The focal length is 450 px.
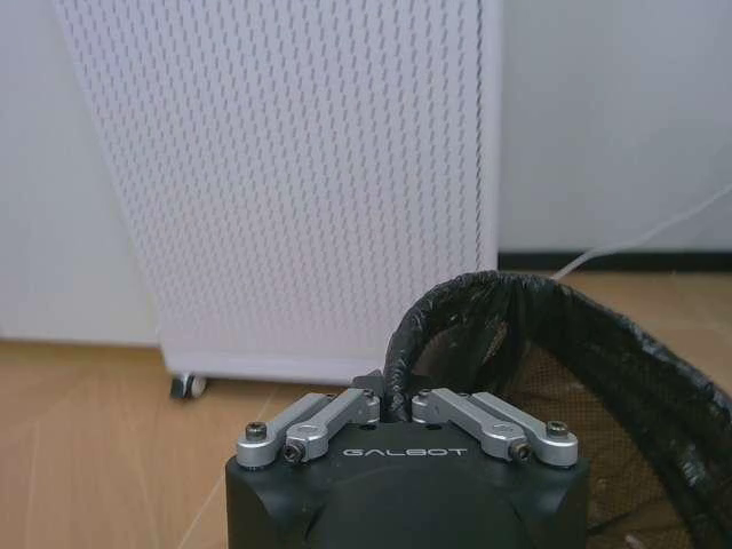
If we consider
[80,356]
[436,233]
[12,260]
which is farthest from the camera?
[80,356]

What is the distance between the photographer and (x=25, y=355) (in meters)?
0.998

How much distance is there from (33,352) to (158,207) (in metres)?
0.632

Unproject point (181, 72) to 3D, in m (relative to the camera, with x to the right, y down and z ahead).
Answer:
(-0.231, -0.261, 0.555)

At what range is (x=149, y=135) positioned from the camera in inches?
23.68

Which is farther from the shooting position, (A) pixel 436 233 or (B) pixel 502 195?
(B) pixel 502 195

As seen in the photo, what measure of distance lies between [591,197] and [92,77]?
39.01 inches

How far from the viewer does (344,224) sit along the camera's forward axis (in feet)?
1.970

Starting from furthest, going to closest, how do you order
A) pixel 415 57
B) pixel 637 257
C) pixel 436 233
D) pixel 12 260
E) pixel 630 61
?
pixel 637 257
pixel 630 61
pixel 12 260
pixel 436 233
pixel 415 57

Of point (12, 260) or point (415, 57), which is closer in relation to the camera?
point (415, 57)

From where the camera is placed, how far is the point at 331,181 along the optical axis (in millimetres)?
578

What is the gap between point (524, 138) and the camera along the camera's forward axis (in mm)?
1010

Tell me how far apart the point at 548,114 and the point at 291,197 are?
26.58 inches

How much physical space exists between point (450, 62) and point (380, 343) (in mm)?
387

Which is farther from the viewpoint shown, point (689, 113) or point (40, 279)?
point (689, 113)

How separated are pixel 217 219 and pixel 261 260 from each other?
0.274 feet

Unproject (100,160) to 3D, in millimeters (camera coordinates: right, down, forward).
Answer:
(-407, -186, 679)

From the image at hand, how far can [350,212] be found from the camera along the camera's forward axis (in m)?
0.590

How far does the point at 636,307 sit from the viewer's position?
0.955m

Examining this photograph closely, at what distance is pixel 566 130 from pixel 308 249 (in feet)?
2.277

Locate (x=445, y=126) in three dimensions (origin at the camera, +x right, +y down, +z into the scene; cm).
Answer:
(9.1, -18.1, 52.0)

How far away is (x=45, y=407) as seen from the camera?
32.58 inches

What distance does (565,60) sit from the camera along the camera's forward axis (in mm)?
924
